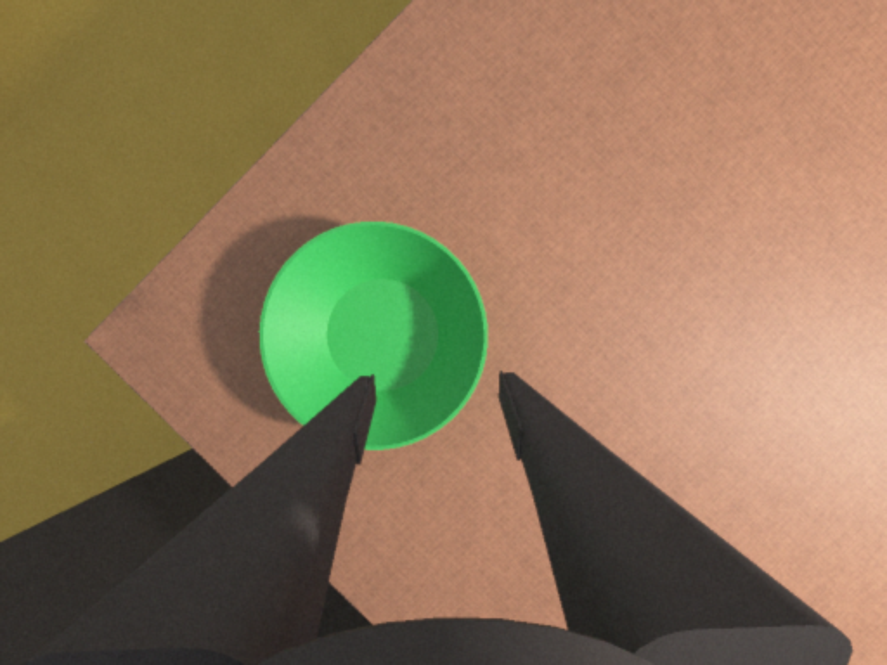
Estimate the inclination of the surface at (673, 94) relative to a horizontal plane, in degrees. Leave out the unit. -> 0
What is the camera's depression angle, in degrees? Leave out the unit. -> 89
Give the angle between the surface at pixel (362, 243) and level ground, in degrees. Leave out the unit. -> 49
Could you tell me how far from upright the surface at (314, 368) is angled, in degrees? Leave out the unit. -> 42
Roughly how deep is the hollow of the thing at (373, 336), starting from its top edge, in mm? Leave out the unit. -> 34
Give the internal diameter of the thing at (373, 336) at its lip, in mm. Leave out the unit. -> 139
